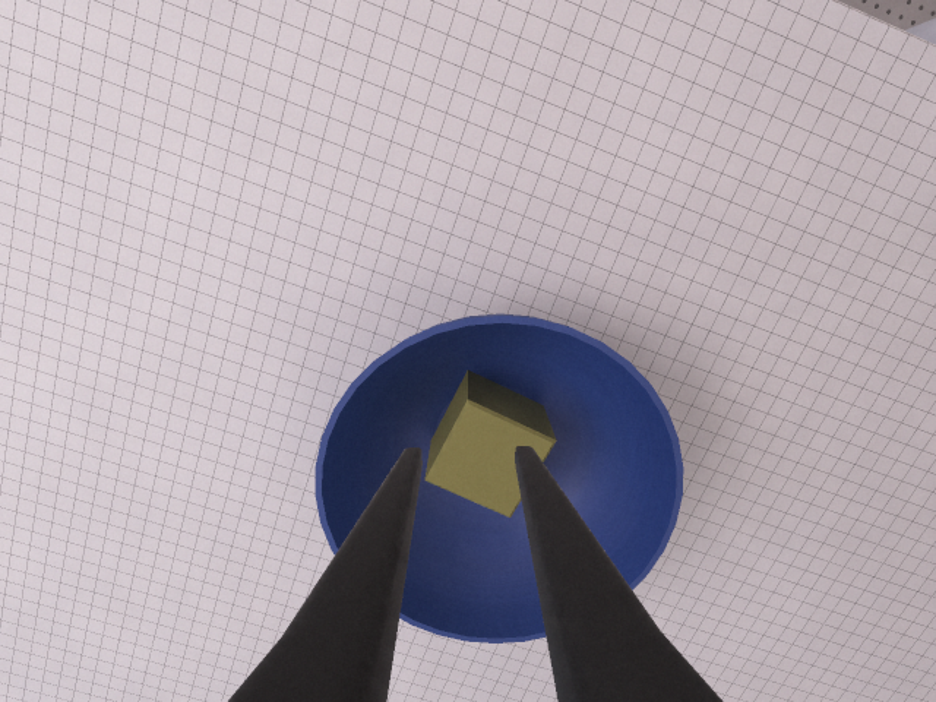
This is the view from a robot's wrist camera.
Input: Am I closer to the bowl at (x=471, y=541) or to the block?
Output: The block
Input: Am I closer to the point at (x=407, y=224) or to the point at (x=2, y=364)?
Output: The point at (x=407, y=224)
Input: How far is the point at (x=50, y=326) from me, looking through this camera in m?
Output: 0.269 m
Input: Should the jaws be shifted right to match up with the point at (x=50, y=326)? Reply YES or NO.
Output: NO
